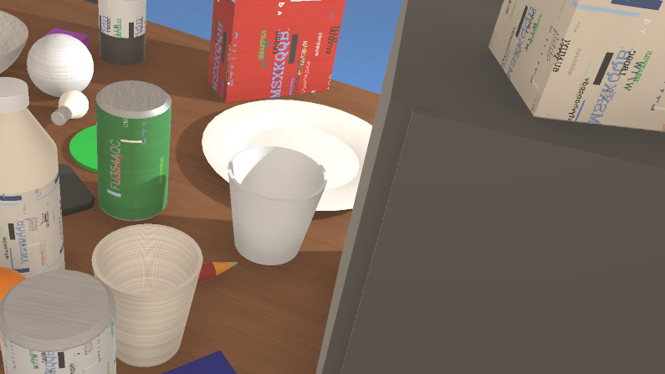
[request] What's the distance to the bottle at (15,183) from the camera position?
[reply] 499mm from the camera.
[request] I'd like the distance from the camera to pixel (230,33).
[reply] Pixel (230,33) sits about 836mm away.
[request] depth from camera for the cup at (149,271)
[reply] That's 546mm.
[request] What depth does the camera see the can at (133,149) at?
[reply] Estimated at 613mm.
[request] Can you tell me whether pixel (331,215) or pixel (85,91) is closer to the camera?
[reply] The closer one is pixel (331,215).
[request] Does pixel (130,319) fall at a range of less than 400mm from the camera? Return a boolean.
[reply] False
